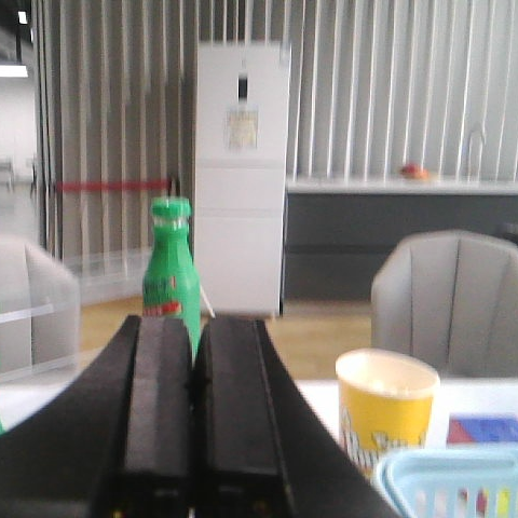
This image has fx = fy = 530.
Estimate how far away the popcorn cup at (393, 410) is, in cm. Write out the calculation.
True size ≈ 10.4 cm
Endpoints: (339, 414), (431, 408)
Size in pixels = √((431 - 339)² + (414 - 408)²) = 92 px
Depth = focal length × true size / size in pixels = 530 × 10.4 / 92 = 59.9 cm
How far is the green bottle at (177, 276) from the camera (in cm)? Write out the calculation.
True size ≈ 5.9 cm
Endpoints: (144, 277), (198, 276)
Size in pixels = √((198 - 144)² + (277 - 276)²) = 54 px
Depth = focal length × true size / size in pixels = 530 × 5.9 / 54 = 57.9 cm
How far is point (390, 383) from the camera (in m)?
0.675
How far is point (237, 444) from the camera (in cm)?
7.4
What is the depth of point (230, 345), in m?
0.101
